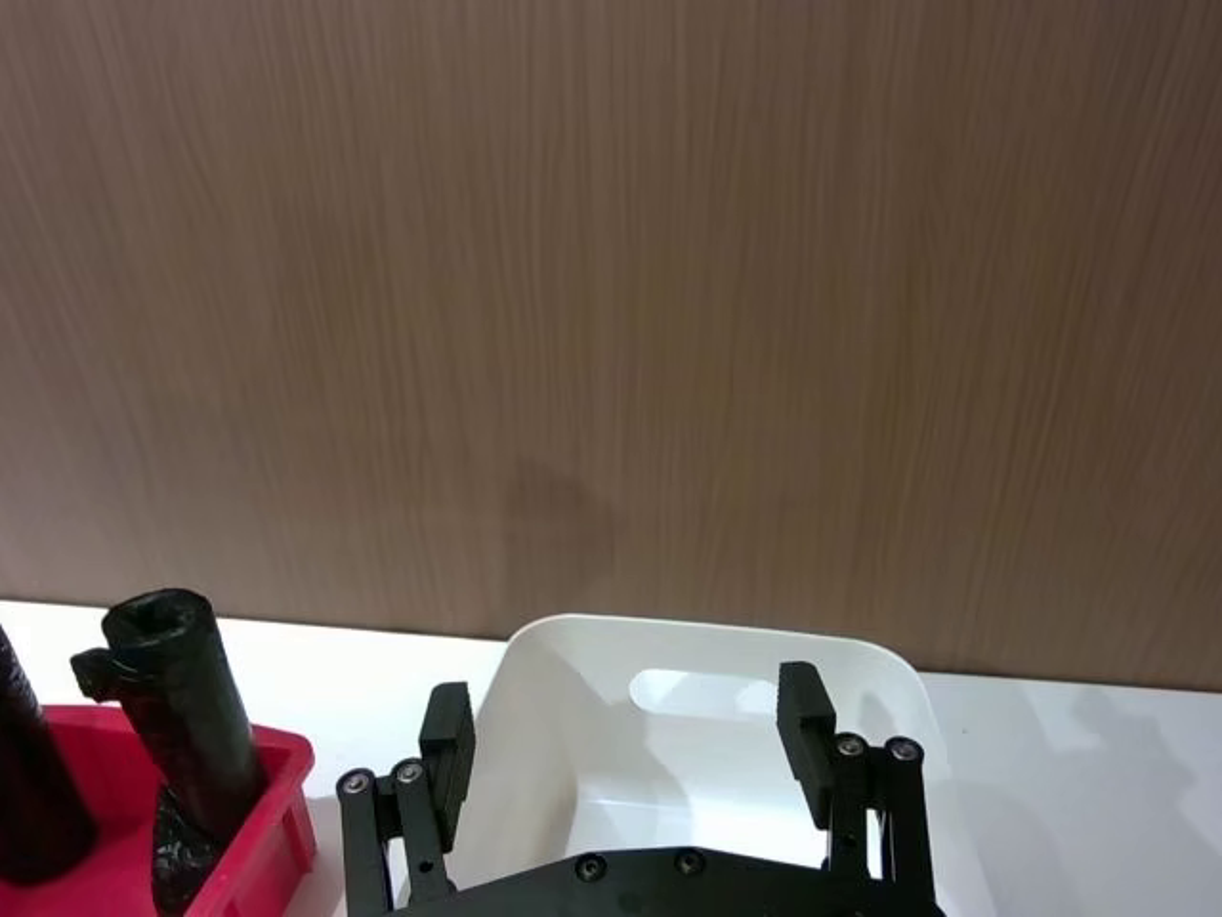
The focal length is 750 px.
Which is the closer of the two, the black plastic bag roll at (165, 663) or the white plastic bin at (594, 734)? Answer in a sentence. The black plastic bag roll is closest.
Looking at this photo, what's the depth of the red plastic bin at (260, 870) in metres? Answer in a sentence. The red plastic bin at (260, 870) sits about 0.34m away.
